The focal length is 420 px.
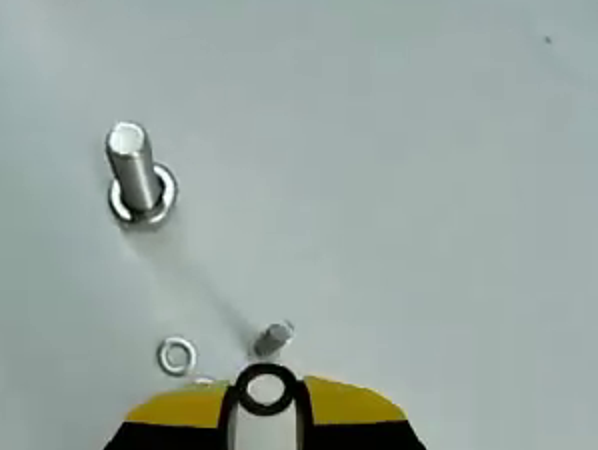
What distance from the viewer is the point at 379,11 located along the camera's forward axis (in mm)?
330

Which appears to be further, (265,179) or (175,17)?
(175,17)

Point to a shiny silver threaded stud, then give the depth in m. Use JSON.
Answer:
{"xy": [135, 173], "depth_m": 0.174}

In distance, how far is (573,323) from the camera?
0.25 metres

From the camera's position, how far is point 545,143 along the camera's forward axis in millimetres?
312

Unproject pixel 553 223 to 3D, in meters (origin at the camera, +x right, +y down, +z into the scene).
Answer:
(0.194, 0.002, 0.281)

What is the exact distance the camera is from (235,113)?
25.8 cm

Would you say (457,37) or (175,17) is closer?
(175,17)

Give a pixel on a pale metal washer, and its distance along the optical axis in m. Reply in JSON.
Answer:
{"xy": [175, 357], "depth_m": 0.196}

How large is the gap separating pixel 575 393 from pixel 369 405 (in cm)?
24.1

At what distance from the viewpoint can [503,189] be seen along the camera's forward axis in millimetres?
281

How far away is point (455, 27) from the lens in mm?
347

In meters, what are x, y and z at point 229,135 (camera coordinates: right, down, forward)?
(-0.042, -0.055, 0.250)

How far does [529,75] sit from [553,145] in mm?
80

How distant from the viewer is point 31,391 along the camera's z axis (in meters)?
0.17

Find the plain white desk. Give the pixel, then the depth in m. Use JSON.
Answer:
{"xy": [437, 77], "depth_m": 0.310}

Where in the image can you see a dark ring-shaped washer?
(267, 389)

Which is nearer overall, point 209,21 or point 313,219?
point 313,219

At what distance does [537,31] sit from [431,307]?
1.182 feet

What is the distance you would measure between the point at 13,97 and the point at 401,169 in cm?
26.7

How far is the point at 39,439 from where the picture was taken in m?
0.16
